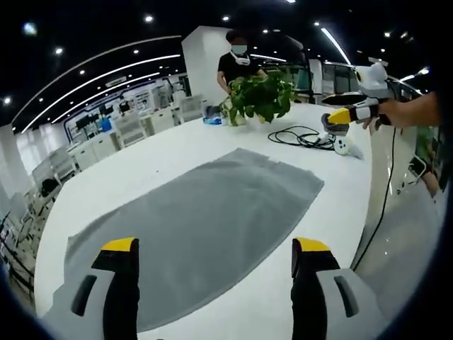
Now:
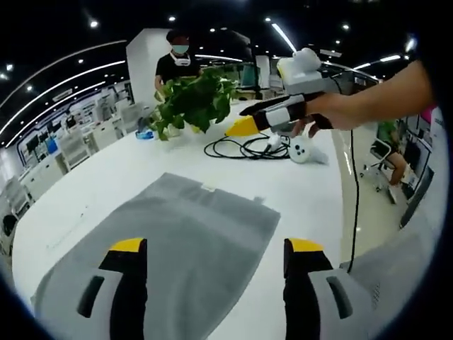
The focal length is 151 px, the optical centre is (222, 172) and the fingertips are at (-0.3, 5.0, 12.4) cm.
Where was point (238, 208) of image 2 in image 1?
[295, 175]
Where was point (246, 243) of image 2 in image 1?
[297, 197]
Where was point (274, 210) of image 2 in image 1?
[320, 179]
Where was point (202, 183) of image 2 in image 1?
[268, 157]
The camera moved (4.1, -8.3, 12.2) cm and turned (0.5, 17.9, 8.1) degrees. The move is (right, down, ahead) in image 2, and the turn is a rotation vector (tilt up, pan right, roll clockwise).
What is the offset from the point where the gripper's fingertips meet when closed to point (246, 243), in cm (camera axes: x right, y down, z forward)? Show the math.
Match in image 1: (297, 197)
Lens distortion: too large to triangulate
Estimated depth: about 23.8 cm
Right of the camera: about 4.1 cm
Down from the camera: about 12.3 cm
From the fingertips = (right, down, depth) - fingertips = (4.1, 12.3, 23.8) - (-0.3, 5.0, 12.4) = (4.4, 7.3, 11.4) cm
Between the fingers? no
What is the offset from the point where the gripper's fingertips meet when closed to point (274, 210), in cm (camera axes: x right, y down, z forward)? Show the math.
Match in image 1: (320, 179)
Lens distortion: too large to triangulate
Estimated depth: about 29.2 cm
Right of the camera: about 10.6 cm
Down from the camera: about 7.9 cm
From the fingertips = (right, down, depth) - fingertips = (10.6, 7.9, 29.2) - (-0.3, 5.0, 12.4) = (10.9, 2.9, 16.8) cm
Between the fingers? no
